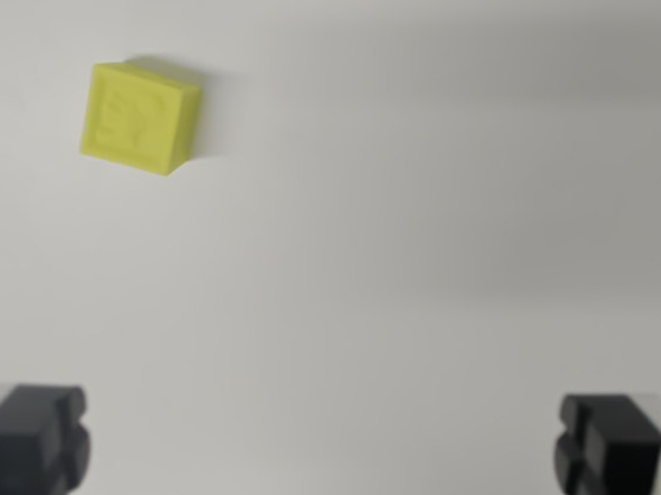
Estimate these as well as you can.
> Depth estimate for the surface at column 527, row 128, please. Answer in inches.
16.3
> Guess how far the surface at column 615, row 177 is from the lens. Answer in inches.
16.7
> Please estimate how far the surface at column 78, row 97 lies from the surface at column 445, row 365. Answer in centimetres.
32.7
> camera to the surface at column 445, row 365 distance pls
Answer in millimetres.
464
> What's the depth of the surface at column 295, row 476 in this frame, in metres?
0.491
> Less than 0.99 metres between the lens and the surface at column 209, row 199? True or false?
true
